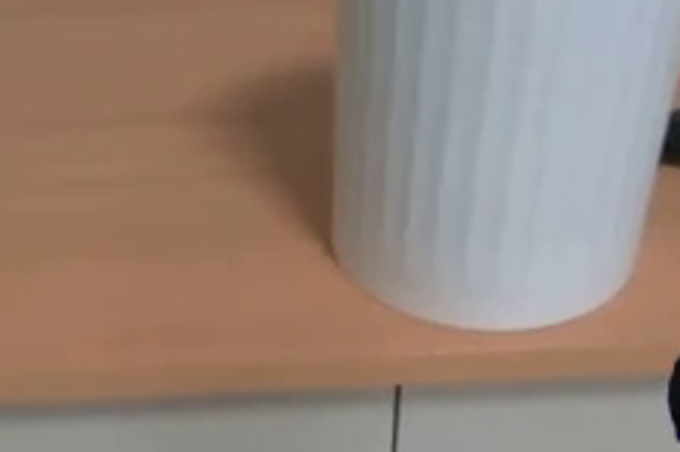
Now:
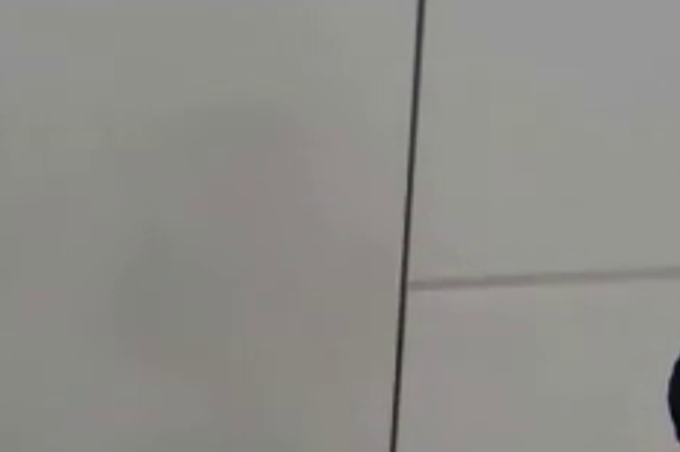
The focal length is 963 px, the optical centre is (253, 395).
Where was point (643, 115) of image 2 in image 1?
out of view
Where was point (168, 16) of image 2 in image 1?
out of view
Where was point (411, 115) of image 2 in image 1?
out of view
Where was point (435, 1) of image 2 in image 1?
out of view
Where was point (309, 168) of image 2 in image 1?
out of view
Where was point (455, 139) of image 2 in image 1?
out of view
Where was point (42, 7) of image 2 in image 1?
out of view
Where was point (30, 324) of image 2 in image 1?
out of view
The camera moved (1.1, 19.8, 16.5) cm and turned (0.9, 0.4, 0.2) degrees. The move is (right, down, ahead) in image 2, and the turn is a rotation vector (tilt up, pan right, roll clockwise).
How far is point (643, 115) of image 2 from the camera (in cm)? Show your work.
Same point in image 1: out of view, so can't triangulate
Estimated depth ≈ 34.9 cm
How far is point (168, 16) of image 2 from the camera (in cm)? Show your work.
Same point in image 1: out of view, so can't triangulate
Estimated depth ≈ 31.8 cm
